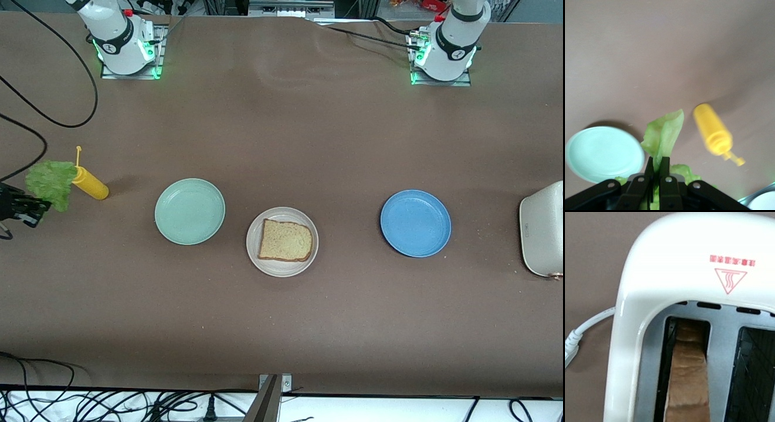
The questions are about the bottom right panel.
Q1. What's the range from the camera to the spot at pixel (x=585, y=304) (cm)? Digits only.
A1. 34.4

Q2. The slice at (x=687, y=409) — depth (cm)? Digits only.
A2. 13.6

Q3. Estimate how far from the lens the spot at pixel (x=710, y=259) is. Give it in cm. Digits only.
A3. 16.7

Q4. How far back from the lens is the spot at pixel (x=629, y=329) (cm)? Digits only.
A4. 17.8

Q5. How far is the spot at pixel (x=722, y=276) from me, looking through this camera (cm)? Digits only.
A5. 16.8

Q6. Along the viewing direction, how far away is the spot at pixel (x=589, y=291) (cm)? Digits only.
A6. 34.2

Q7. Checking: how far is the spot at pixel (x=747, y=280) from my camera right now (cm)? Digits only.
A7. 16.7

